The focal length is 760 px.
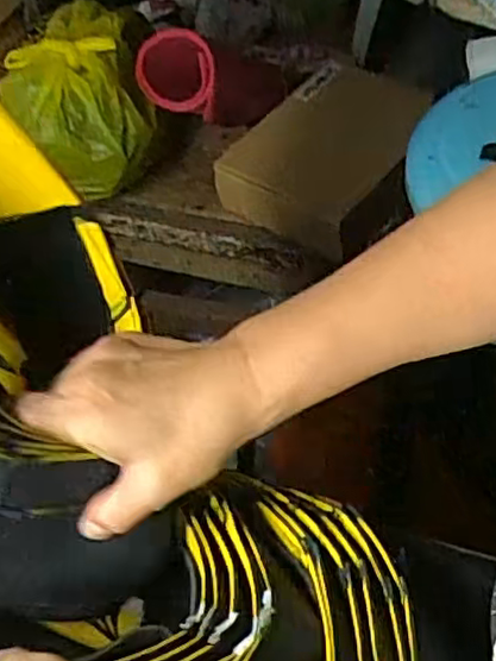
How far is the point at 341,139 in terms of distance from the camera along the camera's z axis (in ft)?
3.44

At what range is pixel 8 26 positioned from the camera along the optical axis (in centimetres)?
113.7

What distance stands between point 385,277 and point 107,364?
0.447ft

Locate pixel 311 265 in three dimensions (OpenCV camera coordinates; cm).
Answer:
(8.8, -8.7, 106.1)

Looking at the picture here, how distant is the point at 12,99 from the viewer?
101.1cm

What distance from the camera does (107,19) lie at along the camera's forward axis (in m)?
1.06

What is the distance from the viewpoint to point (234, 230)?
1074mm

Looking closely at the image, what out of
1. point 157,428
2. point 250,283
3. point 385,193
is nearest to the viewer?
point 157,428

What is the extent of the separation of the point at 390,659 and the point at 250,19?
1853 mm

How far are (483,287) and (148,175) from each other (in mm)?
847

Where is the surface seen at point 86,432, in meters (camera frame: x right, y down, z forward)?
(-0.073, 0.047, 0.345)

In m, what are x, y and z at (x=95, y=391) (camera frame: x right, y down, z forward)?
(-0.069, 0.029, 0.349)

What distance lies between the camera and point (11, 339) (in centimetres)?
49.0

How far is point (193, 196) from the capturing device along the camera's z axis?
1114 mm

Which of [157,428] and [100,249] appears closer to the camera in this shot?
[157,428]

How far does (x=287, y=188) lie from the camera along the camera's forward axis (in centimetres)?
100.7

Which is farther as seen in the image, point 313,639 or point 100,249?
point 100,249

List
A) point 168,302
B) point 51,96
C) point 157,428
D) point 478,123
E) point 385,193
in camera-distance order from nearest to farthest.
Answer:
1. point 157,428
2. point 478,123
3. point 385,193
4. point 51,96
5. point 168,302

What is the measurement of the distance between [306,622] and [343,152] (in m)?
0.77

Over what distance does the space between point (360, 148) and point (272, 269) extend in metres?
0.20

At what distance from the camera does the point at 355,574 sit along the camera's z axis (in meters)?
0.38

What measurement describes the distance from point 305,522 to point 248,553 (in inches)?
1.45

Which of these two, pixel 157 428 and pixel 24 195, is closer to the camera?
pixel 157 428
